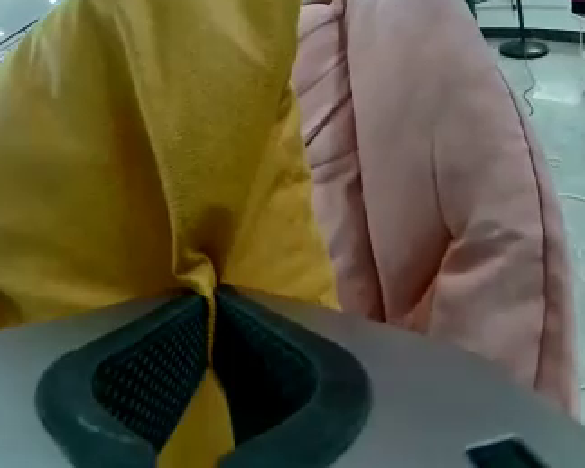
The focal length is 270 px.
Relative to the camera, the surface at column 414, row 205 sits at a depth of 10 inches.
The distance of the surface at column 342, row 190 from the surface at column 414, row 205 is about 3 inches.
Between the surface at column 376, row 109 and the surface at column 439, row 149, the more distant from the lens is the surface at column 376, row 109.
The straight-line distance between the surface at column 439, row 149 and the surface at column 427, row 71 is 3 inches.
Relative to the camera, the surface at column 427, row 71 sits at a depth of 9 inches.
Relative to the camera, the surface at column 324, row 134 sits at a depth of 13 inches.
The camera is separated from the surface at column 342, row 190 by 13 inches.
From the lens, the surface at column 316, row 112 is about 13 inches away.
